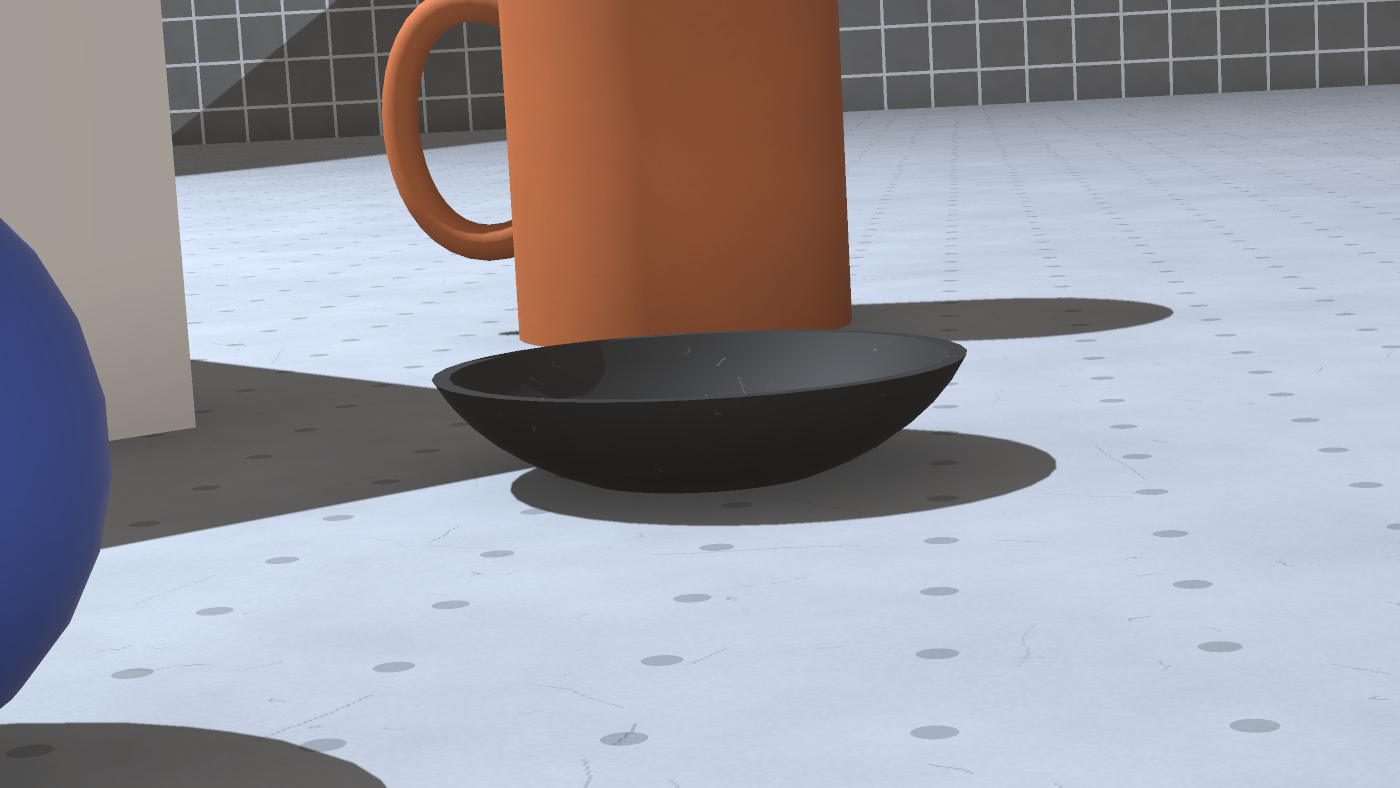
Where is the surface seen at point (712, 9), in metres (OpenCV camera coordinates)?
(0.003, -0.095, 0.589)

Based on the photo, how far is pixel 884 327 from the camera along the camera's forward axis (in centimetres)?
62.1

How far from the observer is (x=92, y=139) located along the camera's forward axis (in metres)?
0.485

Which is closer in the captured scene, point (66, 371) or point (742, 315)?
point (66, 371)

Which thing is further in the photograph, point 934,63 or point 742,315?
point 934,63

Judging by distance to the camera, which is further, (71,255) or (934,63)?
(934,63)

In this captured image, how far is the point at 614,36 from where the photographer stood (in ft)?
1.939

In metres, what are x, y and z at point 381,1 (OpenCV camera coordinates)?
(-0.408, -0.503, 3.046)

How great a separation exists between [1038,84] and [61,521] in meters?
2.808

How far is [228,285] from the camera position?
2.833ft

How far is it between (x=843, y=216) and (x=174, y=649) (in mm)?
349

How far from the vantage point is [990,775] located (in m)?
0.234

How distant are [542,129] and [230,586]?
0.928 feet

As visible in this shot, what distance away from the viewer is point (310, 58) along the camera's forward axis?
3.066 metres

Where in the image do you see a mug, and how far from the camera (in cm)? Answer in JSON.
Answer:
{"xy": [650, 163], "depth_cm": 59.4}

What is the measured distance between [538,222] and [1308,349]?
198 millimetres

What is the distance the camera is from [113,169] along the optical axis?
48.8 cm

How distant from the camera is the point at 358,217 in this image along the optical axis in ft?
4.100
